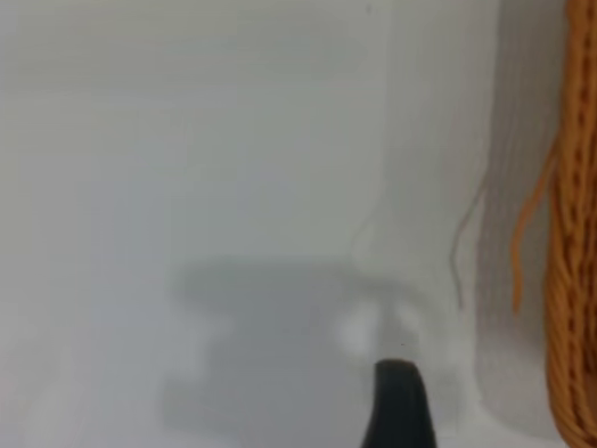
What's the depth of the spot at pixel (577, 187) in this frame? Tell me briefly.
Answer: That's 12.8 in.
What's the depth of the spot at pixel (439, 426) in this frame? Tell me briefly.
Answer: That's 15.1 in.
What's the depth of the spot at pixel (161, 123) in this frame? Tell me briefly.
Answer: That's 16.3 in.
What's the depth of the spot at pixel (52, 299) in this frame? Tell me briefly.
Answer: That's 15.7 in.
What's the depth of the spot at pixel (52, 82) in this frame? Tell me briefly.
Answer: That's 16.5 in.
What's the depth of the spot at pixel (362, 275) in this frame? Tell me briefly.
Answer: That's 15.6 in.
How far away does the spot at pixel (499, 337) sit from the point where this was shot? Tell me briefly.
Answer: It's roughly 15.3 in from the lens.
